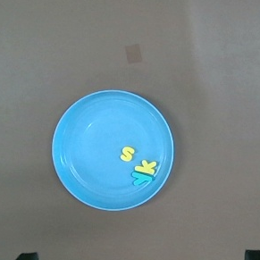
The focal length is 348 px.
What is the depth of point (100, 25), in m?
0.57
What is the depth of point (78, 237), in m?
0.60
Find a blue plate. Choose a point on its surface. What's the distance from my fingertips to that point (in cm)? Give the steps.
Where the fingertips would meet: pixel (143, 258), depth: about 16.4 cm
Blue plate: pixel (114, 151), depth: about 58.1 cm
Ahead = object depth - fingertip depth = 58.1 - 16.4 = 41.7 cm
Right of the fingertips: about -7.6 cm
Down from the fingertips: about -2.2 cm
Total distance = sqrt(ahead^2 + right^2 + down^2) = sqrt(41.7^2 + (-7.6)^2 + (-2.2)^2) = 42.4 cm
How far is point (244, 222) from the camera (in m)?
0.59
